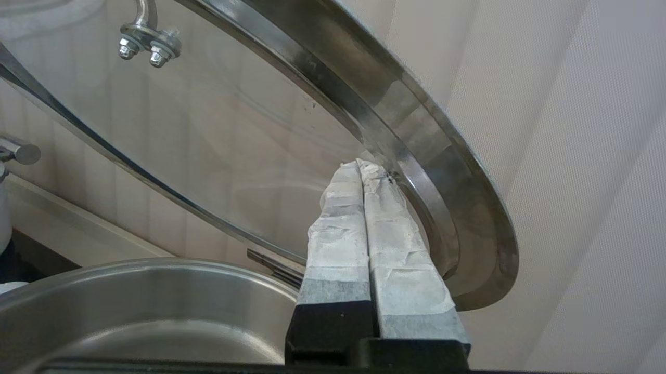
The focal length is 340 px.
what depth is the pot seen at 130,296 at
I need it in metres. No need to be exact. 0.31 m from the camera.
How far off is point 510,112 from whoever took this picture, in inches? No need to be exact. Point 510,112 sits about 12 in away.
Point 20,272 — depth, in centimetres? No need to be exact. It's 45 cm away.
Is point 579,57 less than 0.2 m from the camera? No
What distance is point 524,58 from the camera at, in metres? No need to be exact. The camera is 0.29 m from point 524,58.
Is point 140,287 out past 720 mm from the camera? No
